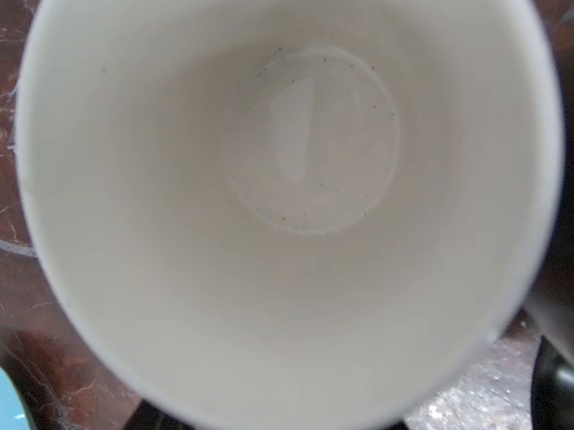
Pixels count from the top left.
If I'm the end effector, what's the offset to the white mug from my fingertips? Right: 1.1 cm, up: 4.0 cm, forward: 6.1 cm.
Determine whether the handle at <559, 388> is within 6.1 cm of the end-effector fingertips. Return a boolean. False
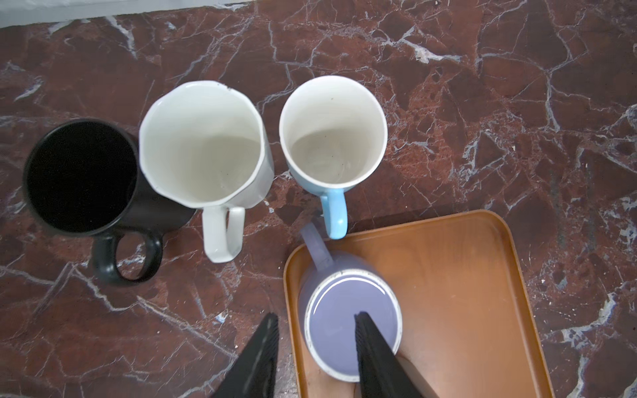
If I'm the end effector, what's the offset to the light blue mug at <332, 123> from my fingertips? Right: 1.8 cm, up: 5.0 cm, forward: 16.9 cm.
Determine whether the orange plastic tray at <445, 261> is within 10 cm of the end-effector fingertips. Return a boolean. False
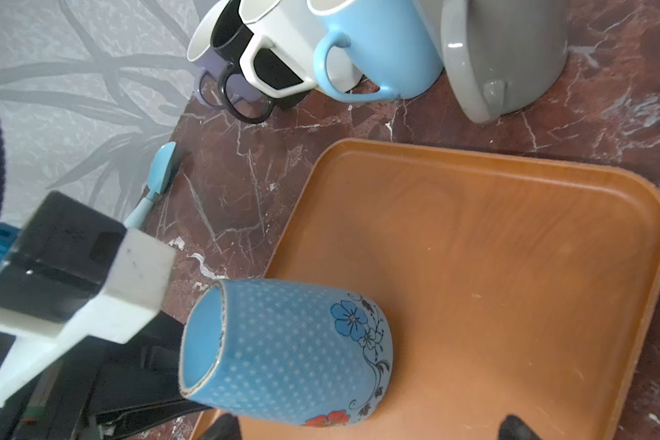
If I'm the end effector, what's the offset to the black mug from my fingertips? Left: 13.4 cm, up: 9.9 cm, forward: 33.1 cm.
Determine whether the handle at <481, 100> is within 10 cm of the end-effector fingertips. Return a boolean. False
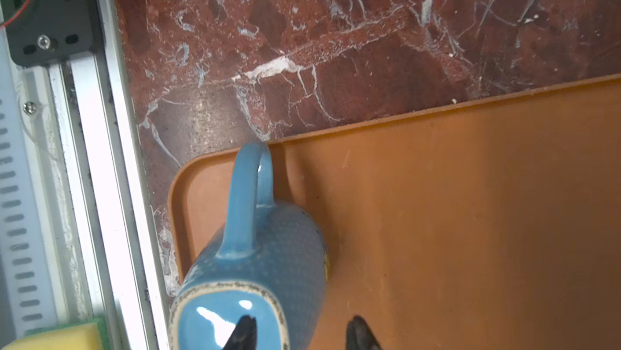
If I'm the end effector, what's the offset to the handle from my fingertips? Left: 2.2 cm, up: 0.8 cm, forward: 6.7 cm.
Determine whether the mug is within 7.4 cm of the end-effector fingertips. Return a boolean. True
